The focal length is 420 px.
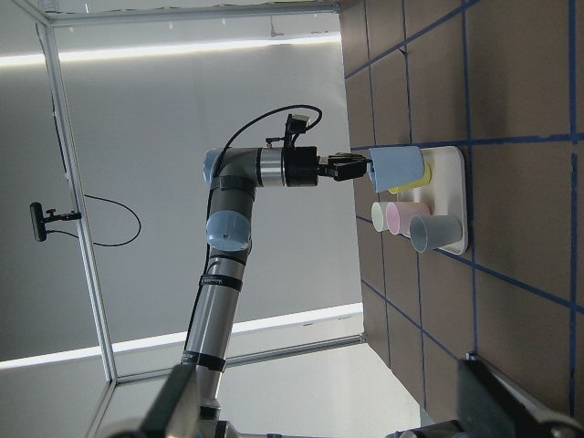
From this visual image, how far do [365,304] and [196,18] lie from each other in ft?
3.740

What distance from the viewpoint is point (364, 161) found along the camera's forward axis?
783 mm

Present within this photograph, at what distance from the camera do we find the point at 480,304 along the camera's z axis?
83.0 centimetres

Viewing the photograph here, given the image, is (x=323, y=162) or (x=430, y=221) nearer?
(x=323, y=162)

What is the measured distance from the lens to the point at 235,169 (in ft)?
2.540

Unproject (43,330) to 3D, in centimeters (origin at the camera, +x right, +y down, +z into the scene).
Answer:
(-147.7, 65.9, 249.3)

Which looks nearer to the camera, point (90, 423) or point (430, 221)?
point (430, 221)

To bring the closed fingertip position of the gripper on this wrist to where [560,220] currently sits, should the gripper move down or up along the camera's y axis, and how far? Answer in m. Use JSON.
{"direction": "up", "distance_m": 0.056}

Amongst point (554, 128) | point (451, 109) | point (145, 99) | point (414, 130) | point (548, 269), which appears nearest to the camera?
point (554, 128)

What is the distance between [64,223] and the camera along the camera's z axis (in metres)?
1.473

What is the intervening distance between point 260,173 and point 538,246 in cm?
47.3

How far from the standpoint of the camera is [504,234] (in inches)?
28.87

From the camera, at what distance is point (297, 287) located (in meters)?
2.635

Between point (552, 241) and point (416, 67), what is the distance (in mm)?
512

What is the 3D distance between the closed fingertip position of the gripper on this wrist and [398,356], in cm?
122.6

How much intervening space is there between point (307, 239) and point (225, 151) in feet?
6.006

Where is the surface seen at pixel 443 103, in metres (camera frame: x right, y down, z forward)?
(0.306, -0.236, 0.865)

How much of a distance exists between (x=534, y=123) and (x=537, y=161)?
0.056m

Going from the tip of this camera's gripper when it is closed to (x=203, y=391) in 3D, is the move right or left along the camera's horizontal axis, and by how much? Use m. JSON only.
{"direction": "left", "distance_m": 0.158}

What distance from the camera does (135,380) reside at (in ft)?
4.953

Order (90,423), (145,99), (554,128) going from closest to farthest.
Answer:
(554,128), (90,423), (145,99)

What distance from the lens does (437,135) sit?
2.970 ft

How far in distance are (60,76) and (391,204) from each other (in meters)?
1.081

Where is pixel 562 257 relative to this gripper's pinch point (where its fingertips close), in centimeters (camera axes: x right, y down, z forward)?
(37.6, -0.2, 45.1)

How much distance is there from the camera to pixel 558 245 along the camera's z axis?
0.614 m

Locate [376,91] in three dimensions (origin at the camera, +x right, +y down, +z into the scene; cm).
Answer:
(23.3, -36.0, 119.9)

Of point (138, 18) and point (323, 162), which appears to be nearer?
point (323, 162)
